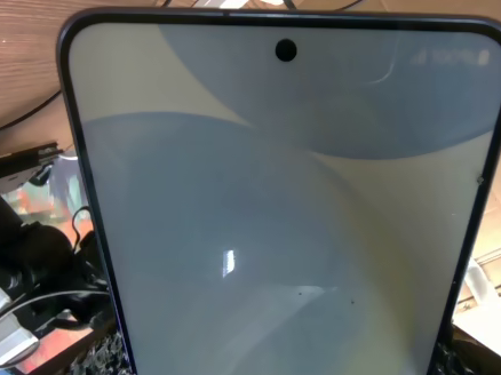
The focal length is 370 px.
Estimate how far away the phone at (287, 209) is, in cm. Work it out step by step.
Physical span ≈ 7.5 cm
Edges: (90, 209), (483, 209)
Apparent span = 483 - 90 = 393 px
Distance = focal length × physical span / apparent span = 370 × 7.5 / 393 = 7.1 cm
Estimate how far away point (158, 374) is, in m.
0.090
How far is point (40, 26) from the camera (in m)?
0.305
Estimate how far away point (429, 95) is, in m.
0.062
